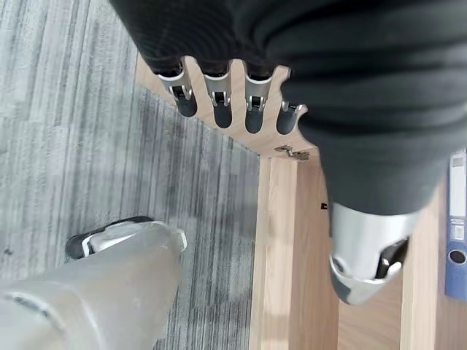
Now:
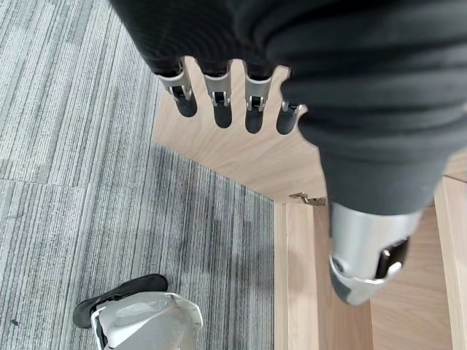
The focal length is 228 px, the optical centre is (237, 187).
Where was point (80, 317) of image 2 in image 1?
[72, 249]
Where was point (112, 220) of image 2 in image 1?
[98, 162]
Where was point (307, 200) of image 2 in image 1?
[291, 153]
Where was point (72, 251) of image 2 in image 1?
[60, 190]
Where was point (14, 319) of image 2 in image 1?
[8, 250]
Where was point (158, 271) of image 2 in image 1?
[146, 214]
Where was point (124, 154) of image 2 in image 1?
[107, 95]
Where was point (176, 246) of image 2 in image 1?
[164, 192]
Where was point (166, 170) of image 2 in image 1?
[151, 116]
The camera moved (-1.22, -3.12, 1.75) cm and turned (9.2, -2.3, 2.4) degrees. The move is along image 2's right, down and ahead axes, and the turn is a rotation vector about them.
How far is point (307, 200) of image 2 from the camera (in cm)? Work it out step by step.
In image 1: (291, 153)
Lens distortion: small
With the camera's turn undone = (291, 153) rotated by (-9.2, 2.3, -2.4) degrees = (299, 187)
Disparity in y = 187 − 200 = -13 px
Pixels from centre = 187 − 187 = 0 px
Depth = (focal length × move down − pixels from centre × move ahead) ÷ disparity = (228 × (-3.12) − 0 × 1.75) ÷ (-13) = (-711.36 − 0) ÷ (-13) = -711.36 ÷ (-13) = 54.7 cm
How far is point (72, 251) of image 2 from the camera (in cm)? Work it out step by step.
In image 1: (60, 190)
Lens distortion: small
With the camera's turn undone = (60, 190) rotated by (-9.2, 2.3, -2.4) degrees = (72, 234)
Disparity in y = 234 − 251 = -17 px
Pixels from centre = 234 − 187 = 47 px
Depth = (focal length × move down − pixels from centre × move ahead) ÷ disparity = (228 × (-3.12) − 47 × 1.75) ÷ (-17) = (-711.36 − 82.25) ÷ (-17) = -793.61 ÷ (-17) = 46.7 cm
